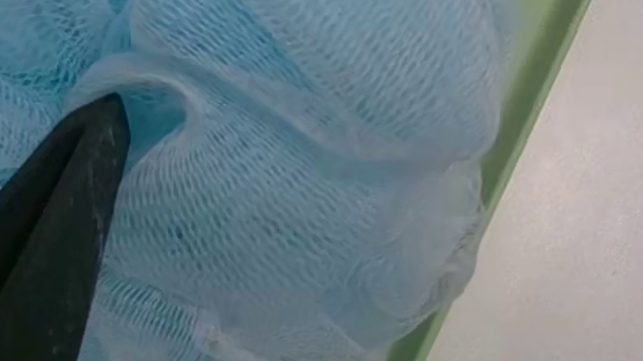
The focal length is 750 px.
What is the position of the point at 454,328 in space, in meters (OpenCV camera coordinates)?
(0.039, 0.043, 0.219)

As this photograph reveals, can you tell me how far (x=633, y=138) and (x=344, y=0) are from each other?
173 mm

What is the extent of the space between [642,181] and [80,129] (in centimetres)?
19.1

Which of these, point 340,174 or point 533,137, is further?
point 533,137

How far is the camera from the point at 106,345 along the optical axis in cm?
12.1

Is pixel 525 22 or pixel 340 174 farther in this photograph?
pixel 525 22

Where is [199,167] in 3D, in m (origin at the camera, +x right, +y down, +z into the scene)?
(-0.017, -0.002, 0.105)

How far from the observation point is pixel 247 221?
0.353ft

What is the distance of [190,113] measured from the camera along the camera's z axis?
10.4cm

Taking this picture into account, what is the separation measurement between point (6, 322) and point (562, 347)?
7.16 inches

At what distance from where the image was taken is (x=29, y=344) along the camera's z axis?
0.084 metres

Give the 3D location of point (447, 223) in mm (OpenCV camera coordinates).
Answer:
(21, 7, 123)

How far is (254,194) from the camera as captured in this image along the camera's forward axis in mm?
106

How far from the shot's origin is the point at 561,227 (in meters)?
0.230

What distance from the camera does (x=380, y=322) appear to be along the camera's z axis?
0.126m

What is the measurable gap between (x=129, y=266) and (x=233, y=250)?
1.8cm

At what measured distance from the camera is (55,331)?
9.2 cm

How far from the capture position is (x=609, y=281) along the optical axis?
0.229 m

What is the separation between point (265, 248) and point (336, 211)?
0.012 meters
